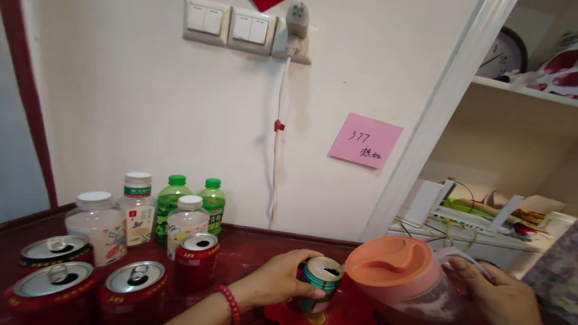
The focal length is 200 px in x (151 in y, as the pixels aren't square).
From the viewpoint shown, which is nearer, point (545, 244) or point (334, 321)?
point (334, 321)

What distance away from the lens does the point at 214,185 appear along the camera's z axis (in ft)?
1.48

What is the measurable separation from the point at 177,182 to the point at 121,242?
6.75 inches

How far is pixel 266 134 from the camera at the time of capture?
1.632 ft

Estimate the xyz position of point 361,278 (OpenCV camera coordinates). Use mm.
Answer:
(94, 201, 236)

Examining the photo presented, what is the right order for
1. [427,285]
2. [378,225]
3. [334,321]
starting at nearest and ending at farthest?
[427,285]
[334,321]
[378,225]

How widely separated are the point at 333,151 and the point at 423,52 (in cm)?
31.9

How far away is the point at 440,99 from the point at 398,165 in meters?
0.21

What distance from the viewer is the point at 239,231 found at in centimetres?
54.9

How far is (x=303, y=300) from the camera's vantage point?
284 mm

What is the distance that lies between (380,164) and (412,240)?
0.27m

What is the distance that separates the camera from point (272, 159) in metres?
0.50

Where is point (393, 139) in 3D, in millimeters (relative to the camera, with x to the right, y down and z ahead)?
(252, -72, 478)

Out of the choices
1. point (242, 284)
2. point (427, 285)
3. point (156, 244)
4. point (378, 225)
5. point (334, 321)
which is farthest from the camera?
point (378, 225)

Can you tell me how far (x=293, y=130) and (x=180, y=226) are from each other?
13.87 inches

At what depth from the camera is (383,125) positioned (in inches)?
18.65

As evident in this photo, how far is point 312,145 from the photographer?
497 millimetres

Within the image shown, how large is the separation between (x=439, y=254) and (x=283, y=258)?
21.2cm

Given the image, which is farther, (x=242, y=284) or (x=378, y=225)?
(x=378, y=225)

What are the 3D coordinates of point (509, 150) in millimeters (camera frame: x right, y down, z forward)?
(1024, -77, 880)

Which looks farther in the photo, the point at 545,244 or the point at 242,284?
the point at 545,244

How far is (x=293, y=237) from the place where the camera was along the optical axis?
1.775 ft

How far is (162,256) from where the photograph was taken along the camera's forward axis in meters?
0.42
